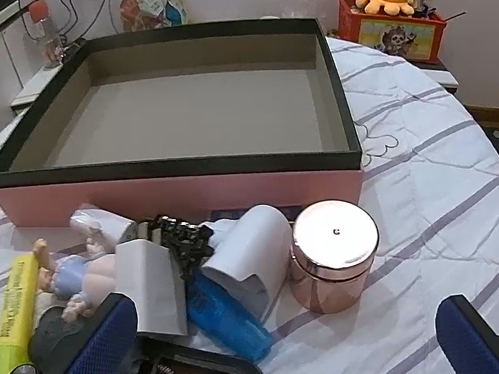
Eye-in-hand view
The shiny jar, when compared with the black clips in the photo, sits on the right.
In image terms, the vertical direction the blue lighter must move to reach the shiny jar is up.
Taking the blue lighter as reference, the shiny jar appears on the right side in the photo.
the on-screen vertical direction for getting the pink box near x=180, y=199 to the shiny jar is down
To reach the shiny jar, the pink box near x=180, y=199 would have to move horizontally in the image, toward the right.
Vertical direction of the black clips from the blue lighter in the frame: up
